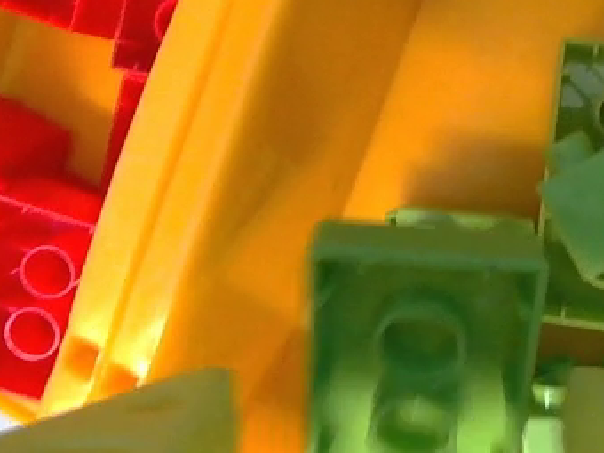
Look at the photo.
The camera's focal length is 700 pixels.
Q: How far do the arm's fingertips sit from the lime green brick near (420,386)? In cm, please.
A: Something like 0.4 cm.
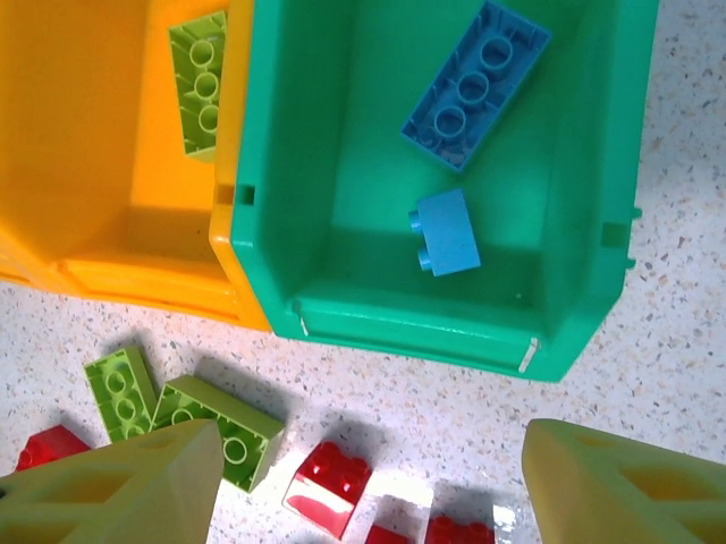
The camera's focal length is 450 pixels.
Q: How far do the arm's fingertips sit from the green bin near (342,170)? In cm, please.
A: Something like 15.2 cm.
